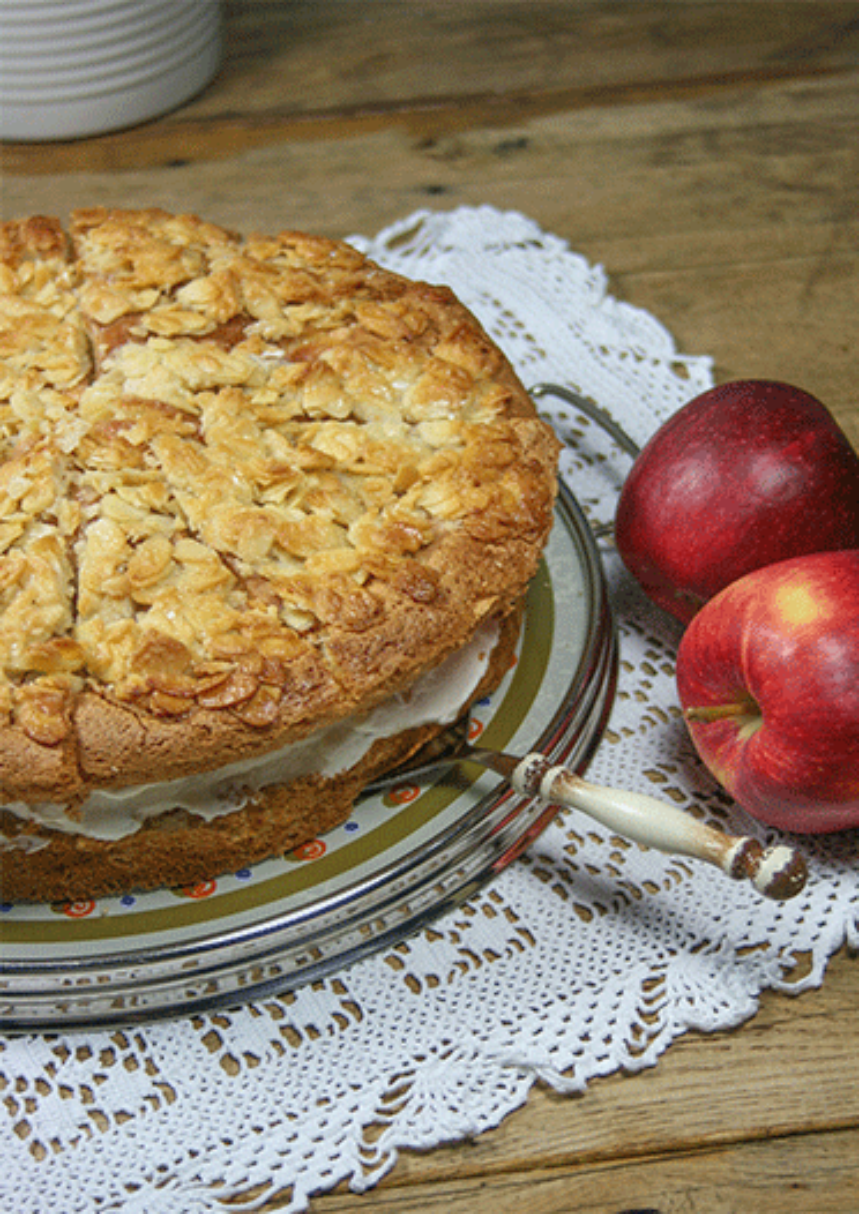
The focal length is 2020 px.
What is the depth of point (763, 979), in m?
0.76
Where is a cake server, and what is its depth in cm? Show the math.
Location: (615, 813)
Endpoints: (426, 748), (804, 878)
Size in the image = sqrt((804 - 426)^2 + (878 - 748)^2) = 400 px
Actual size ≈ 14.5 cm
Depth = focal length * actual size / size in the image = 2020 * 14.5 / 400 = 73.2 cm
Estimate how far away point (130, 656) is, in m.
0.75
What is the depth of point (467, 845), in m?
0.78
